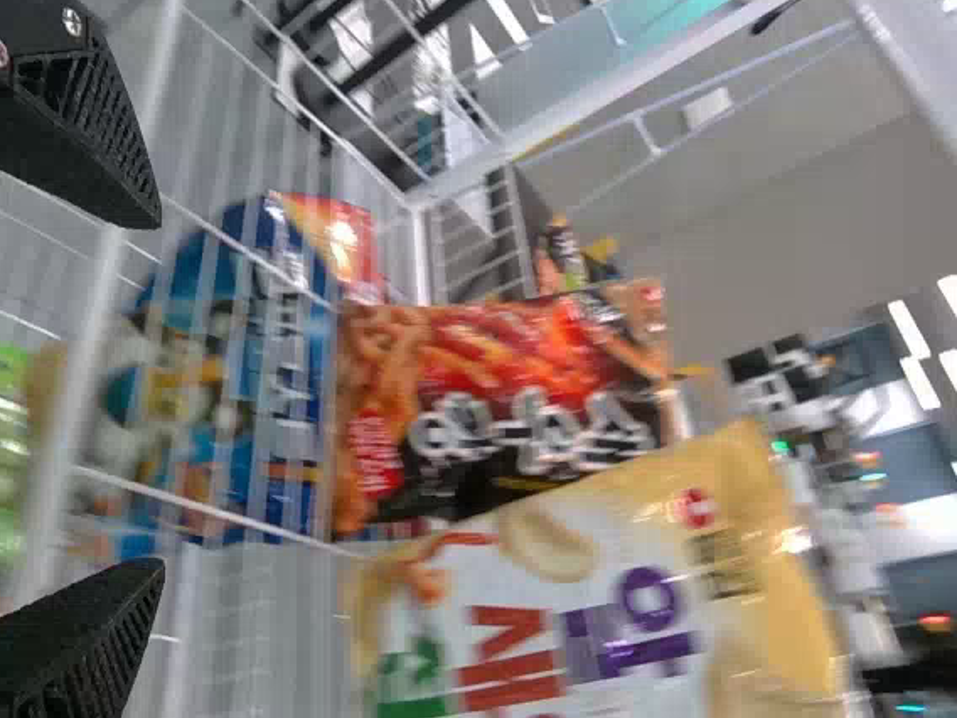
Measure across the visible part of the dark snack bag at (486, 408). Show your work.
Real size: about 18.4 cm
Endpoints: (339, 421), (664, 394)
Size in the image = sqrt((664 - 339)^2 + (421 - 394)^2) = 326 px
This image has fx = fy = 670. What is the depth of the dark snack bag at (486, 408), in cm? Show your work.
Distance = focal length * real size / size in the image = 670 * 18.4 / 326 = 37.8 cm
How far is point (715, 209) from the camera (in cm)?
178.7
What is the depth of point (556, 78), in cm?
239.7
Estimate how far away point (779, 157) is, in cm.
172.2
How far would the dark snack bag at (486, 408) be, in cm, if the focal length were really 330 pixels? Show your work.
Distance = focal length * real size / size in the image = 330 * 18.4 / 326 = 18.6 cm
